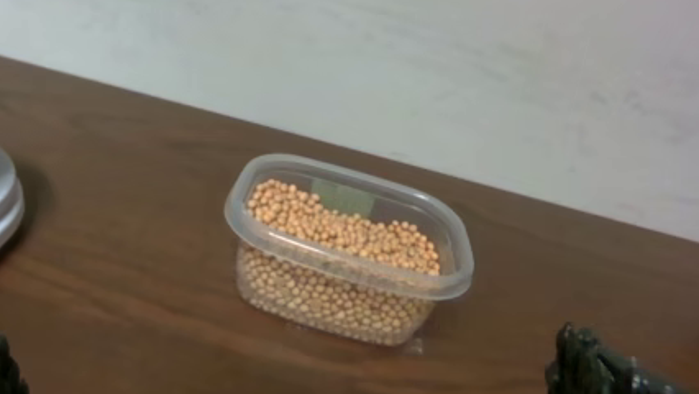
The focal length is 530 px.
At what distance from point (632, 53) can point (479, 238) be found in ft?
0.84

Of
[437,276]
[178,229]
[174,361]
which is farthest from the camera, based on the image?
[178,229]

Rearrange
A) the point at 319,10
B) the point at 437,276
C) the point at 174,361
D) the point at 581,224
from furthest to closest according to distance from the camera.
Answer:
the point at 581,224 → the point at 319,10 → the point at 437,276 → the point at 174,361

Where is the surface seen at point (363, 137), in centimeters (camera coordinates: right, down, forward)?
(1.4, -6.9, 62.1)

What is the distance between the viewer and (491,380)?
14.04 inches

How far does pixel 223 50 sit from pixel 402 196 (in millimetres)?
290

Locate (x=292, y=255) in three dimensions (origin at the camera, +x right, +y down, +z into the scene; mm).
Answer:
(-33, 33, 300)

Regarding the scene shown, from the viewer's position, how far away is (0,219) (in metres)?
0.31

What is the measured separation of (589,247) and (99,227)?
470 millimetres

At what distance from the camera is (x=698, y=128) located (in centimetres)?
62.4

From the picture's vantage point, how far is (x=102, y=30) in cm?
55.6

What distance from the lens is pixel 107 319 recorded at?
0.30 meters

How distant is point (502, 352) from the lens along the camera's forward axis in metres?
0.39

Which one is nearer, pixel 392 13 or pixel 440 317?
pixel 440 317

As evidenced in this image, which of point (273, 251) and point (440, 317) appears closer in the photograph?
point (273, 251)

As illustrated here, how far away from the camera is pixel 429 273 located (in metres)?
0.32

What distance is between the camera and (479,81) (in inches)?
23.36

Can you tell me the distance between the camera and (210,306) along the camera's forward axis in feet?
1.10

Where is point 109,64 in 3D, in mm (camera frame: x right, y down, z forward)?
(-273, -150, 574)

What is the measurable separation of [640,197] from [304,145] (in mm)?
396

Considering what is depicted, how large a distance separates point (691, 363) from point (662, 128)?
0.28 m

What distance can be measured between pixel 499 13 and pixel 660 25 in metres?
0.16

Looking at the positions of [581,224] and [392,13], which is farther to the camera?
[581,224]
